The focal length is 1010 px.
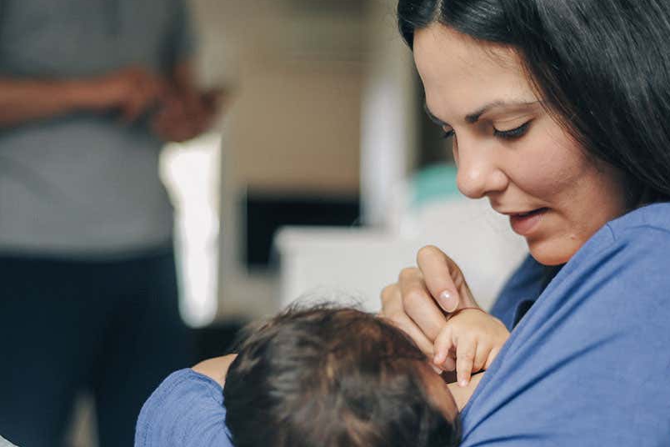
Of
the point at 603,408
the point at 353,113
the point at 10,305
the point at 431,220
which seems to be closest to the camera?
the point at 603,408

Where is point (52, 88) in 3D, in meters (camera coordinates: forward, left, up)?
(1.70, 0.48, 0.23)

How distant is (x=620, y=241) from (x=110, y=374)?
123 centimetres

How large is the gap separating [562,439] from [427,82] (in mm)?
384

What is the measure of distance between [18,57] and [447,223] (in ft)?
3.42

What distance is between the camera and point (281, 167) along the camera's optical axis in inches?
293

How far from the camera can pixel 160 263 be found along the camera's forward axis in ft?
5.92

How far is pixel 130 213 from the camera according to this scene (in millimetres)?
1788

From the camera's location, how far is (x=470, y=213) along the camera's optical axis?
7.03 ft

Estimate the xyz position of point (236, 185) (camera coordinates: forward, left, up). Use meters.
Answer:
(7.34, 0.72, 0.28)

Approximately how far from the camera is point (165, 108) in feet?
6.03

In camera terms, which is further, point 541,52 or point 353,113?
point 353,113

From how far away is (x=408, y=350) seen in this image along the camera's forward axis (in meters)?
0.76

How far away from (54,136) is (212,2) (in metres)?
6.06

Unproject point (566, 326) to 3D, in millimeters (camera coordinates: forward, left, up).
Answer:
(699, -161, -72)

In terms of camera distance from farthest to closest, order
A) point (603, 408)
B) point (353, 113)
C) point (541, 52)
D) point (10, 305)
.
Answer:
point (353, 113), point (10, 305), point (541, 52), point (603, 408)

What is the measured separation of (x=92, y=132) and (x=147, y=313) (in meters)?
0.33

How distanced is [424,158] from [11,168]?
11.6ft

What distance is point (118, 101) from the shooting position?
173 cm

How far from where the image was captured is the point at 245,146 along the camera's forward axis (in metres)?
7.43

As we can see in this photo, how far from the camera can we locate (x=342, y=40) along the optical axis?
756 cm

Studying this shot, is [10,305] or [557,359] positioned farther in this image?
[10,305]
